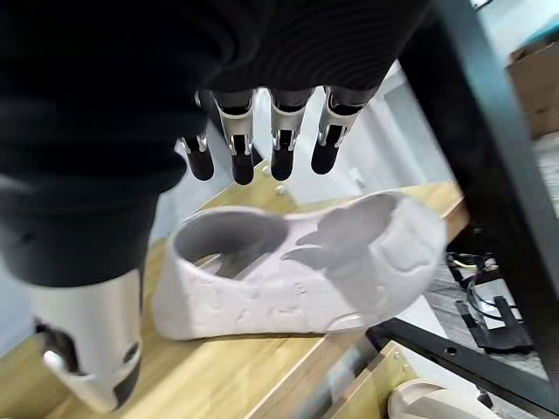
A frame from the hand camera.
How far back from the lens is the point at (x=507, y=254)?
Looks like 128 mm.
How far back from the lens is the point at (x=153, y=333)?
Looks like 204 mm.
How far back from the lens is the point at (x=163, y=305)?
Looks like 175 mm.
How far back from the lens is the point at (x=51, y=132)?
Looks like 43 mm.
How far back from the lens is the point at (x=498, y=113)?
Looks like 107 mm.
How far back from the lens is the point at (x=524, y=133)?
Looks like 110 mm.
